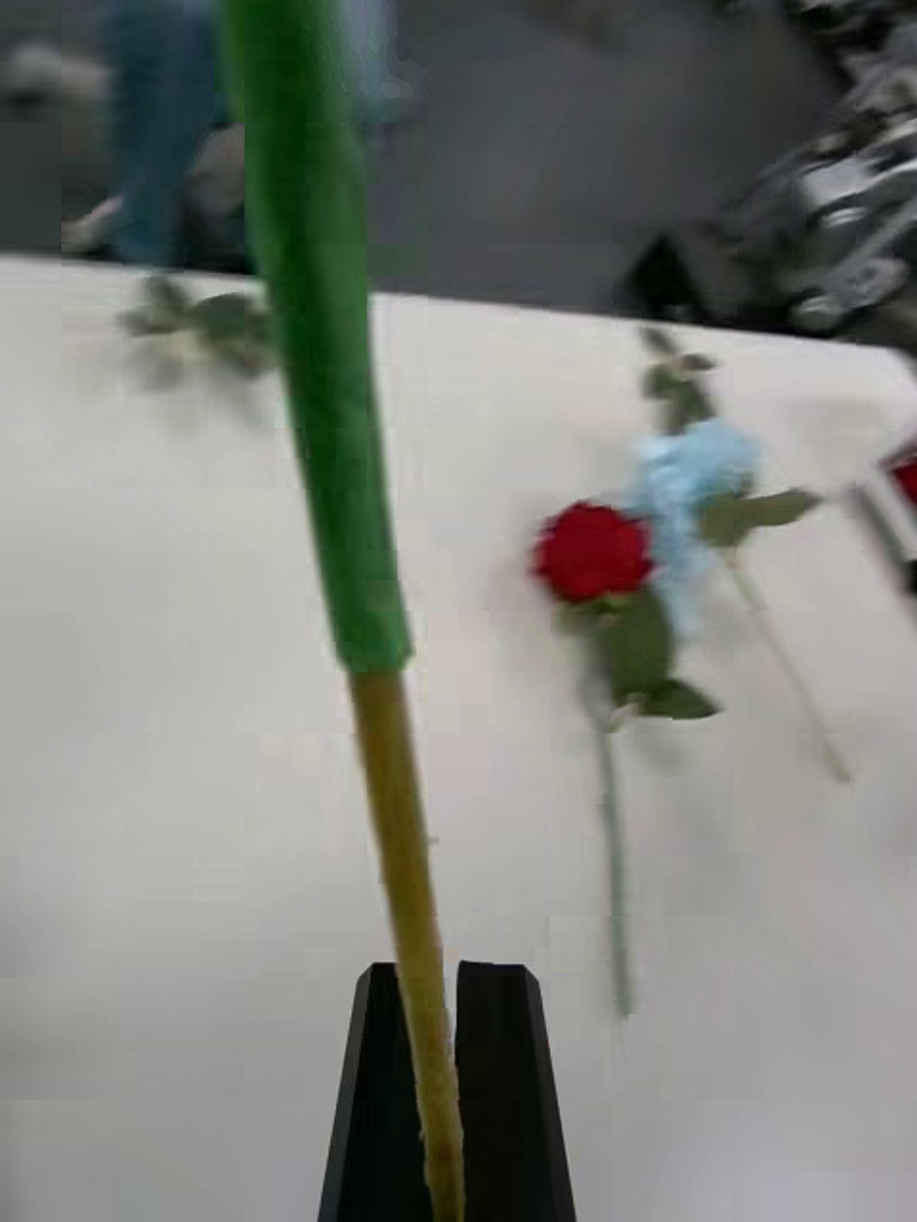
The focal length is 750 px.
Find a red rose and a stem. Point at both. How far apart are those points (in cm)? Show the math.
Red rose: pixel (581, 554), depth: about 47.1 cm
Stem: pixel (839, 770), depth: about 60.5 cm
Difference in the image plane: about 28.6 cm
Depth difference = 60.5 - 47.1 = 13.4 cm
Straight-line distance = sqrt(difference in the image plane^2 + depth difference^2) = sqrt(28.6^2 + 13.4^2) = 31.6 cm
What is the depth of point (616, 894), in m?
0.440
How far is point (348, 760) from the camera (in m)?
0.391
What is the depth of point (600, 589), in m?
0.471
